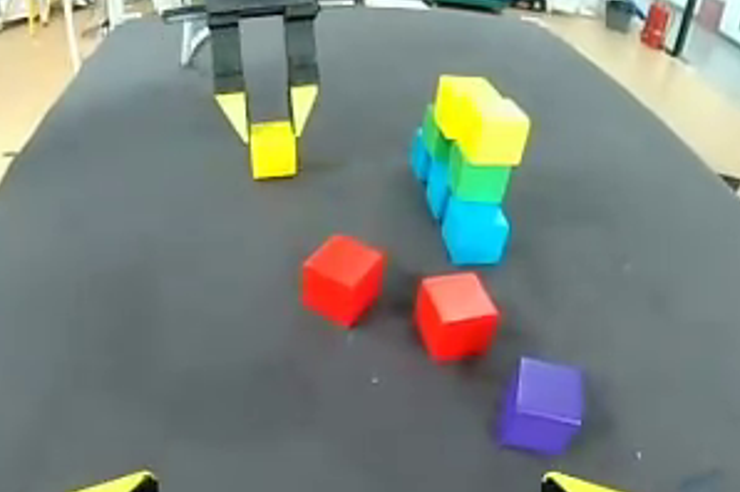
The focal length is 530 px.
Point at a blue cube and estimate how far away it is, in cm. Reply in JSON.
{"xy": [478, 229], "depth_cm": 29.9}
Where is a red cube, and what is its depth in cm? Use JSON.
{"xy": [455, 314], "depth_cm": 24.0}
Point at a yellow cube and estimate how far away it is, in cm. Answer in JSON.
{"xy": [497, 140], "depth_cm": 27.2}
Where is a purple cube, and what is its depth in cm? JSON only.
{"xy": [542, 408], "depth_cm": 20.6}
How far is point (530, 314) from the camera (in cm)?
28.3
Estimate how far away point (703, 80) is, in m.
3.29
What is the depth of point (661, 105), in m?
2.68
